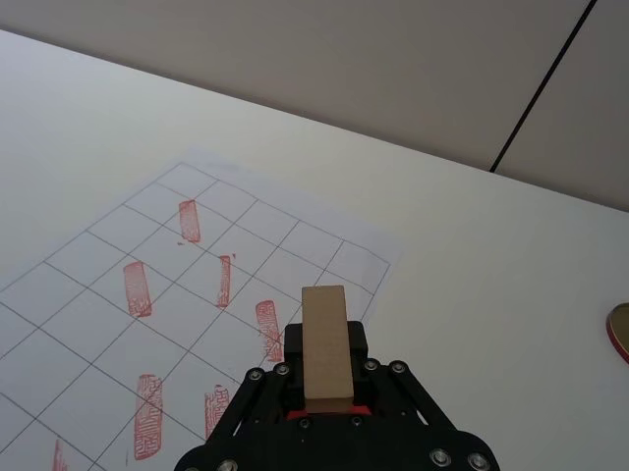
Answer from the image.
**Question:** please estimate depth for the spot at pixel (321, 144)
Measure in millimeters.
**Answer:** 391 millimeters.

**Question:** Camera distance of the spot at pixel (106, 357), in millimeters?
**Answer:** 226 millimeters.

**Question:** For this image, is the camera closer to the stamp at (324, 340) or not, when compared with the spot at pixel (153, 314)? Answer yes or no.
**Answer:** Yes.

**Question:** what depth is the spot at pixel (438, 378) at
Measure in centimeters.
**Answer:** 25.0 centimeters.

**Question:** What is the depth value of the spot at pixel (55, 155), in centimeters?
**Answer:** 32.6 centimeters.

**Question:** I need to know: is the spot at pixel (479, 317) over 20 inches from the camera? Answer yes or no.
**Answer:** No.

